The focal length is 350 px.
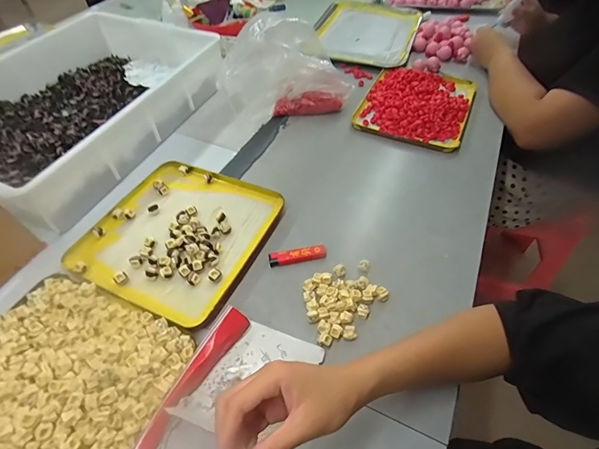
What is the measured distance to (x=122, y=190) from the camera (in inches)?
24.61

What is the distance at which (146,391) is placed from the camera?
36.1 cm

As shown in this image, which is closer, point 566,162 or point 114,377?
point 114,377

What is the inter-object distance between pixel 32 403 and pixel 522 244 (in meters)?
1.454

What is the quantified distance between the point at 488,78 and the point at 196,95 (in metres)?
0.608

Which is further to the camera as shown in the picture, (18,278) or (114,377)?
(18,278)

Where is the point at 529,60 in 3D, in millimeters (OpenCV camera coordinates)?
(628, -446, 947)

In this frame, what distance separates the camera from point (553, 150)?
69.9 centimetres

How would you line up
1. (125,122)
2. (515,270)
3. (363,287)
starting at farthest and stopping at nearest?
(515,270) → (125,122) → (363,287)

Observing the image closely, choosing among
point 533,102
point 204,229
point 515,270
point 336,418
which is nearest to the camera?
point 336,418

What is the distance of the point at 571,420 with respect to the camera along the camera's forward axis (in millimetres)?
345

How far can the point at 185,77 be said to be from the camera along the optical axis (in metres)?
0.628

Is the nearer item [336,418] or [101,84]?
[336,418]

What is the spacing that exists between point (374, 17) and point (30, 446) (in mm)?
1078

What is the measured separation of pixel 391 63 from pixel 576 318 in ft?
2.099

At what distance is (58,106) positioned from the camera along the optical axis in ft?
2.295

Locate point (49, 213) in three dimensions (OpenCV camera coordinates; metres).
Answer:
(-0.344, -0.015, 0.478)

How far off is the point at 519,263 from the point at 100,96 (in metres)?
1.461

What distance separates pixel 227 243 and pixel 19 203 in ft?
0.880

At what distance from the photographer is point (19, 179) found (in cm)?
54.5

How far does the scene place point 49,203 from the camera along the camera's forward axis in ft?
1.550

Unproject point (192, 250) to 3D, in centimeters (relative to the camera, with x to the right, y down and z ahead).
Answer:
(-14.2, 3.4, 46.3)

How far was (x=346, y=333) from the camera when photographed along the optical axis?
407 millimetres
